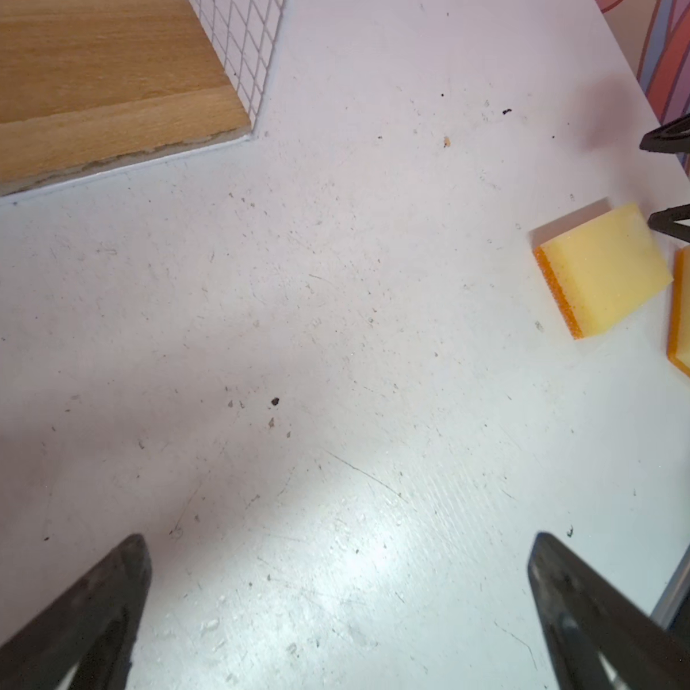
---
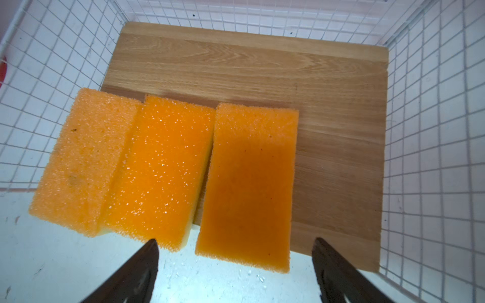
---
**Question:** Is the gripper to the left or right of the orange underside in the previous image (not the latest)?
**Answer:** left

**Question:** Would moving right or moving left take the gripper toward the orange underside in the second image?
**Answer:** left

